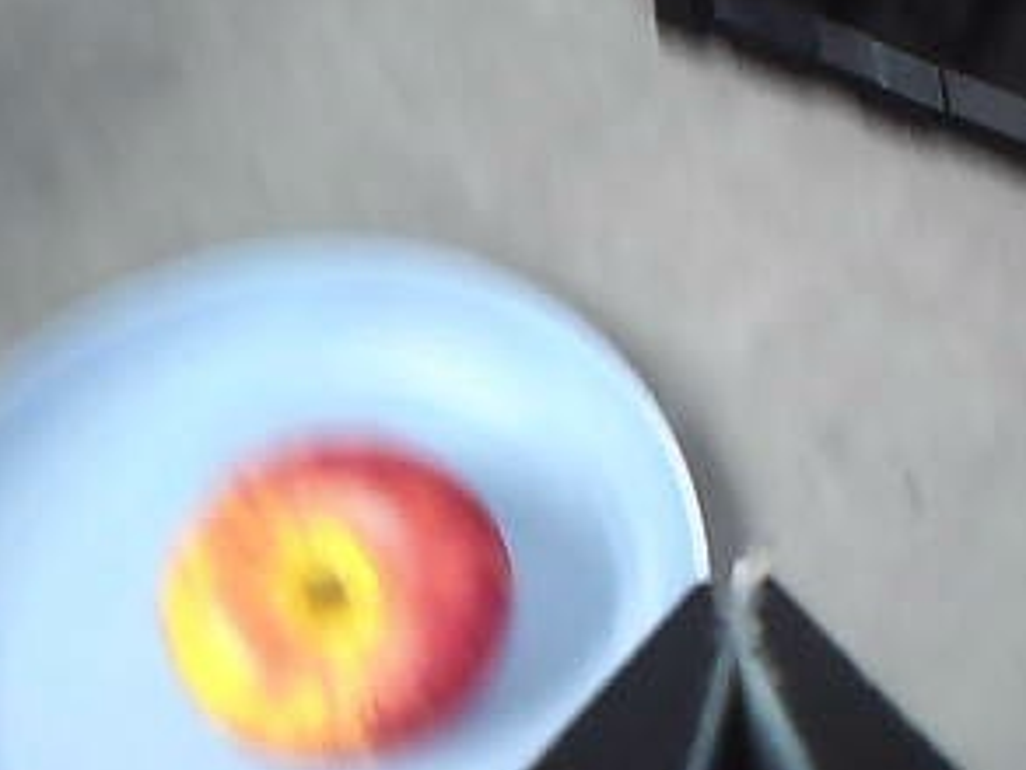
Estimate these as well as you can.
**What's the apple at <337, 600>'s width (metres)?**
approx. 0.069 metres

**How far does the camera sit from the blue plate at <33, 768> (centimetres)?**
approx. 37.0 centimetres

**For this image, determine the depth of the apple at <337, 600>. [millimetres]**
approx. 333 millimetres

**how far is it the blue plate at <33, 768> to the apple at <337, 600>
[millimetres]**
approx. 99 millimetres

